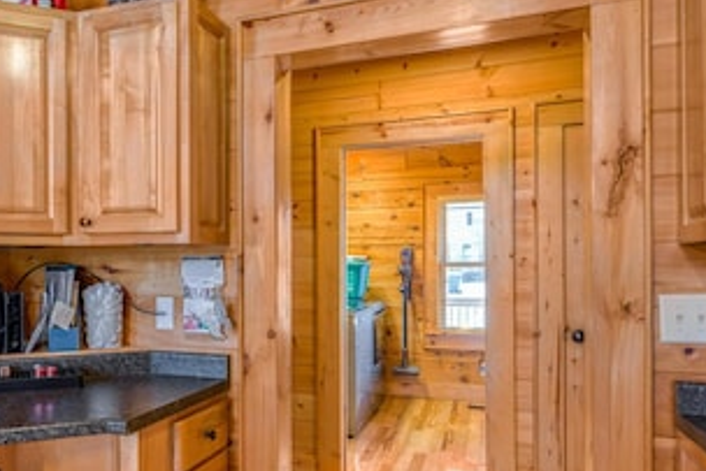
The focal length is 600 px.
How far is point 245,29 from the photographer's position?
84.2 inches

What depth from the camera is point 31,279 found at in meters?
2.21

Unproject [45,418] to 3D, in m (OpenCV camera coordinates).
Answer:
(-0.81, 0.49, 1.44)

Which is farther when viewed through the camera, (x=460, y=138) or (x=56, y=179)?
(x=460, y=138)

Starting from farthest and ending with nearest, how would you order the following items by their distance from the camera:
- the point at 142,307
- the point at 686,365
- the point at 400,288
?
the point at 400,288 → the point at 142,307 → the point at 686,365

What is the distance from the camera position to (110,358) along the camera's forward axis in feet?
6.79

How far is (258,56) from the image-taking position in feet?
6.97

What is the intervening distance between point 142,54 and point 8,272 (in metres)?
1.07

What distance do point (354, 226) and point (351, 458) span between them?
2.81m

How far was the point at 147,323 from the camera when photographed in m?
2.18

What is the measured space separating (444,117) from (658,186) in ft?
5.82

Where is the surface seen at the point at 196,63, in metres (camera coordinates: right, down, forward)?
(-0.52, -0.56, 1.93)

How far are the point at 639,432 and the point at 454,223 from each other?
14.9 ft

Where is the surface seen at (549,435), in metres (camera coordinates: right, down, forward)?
(0.99, 1.06, 3.33)

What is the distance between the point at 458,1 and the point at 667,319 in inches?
43.0

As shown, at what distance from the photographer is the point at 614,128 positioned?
1.84m

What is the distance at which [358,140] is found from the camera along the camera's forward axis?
143 inches

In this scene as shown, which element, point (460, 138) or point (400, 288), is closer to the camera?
point (460, 138)

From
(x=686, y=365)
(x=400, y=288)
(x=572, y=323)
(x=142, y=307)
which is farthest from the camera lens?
(x=400, y=288)

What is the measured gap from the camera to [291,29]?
6.86 ft

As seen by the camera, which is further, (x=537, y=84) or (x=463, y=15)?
(x=537, y=84)

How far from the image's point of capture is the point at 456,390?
592cm

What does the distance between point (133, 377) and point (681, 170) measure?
1824mm
